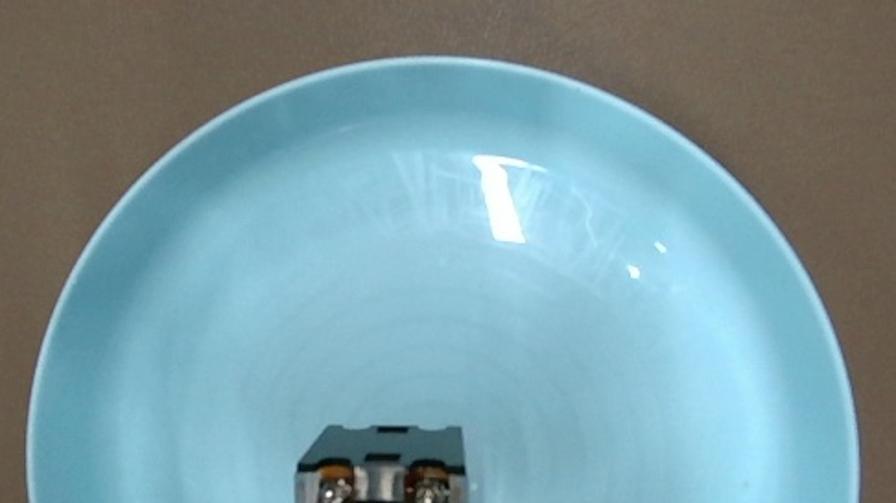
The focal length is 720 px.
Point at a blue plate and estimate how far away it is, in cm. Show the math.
Pixel: (482, 245)
Opposite edges: (45, 342), (851, 411)
Size in the image = sqrt((851 - 45)^2 + (411 - 342)^2) = 809 px
Real size ≈ 17.7 cm
Depth = focal length * real size / size in the image = 720 * 17.7 / 809 = 15.8 cm
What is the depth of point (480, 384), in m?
0.173
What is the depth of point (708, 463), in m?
0.169
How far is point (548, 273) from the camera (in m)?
0.168
